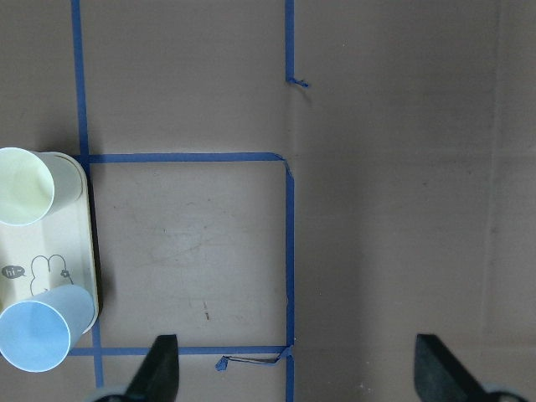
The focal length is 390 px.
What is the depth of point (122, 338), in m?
0.482
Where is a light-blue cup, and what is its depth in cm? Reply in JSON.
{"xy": [43, 326], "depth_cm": 45.6}
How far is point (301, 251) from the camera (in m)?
0.467
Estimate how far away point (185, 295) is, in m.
0.474
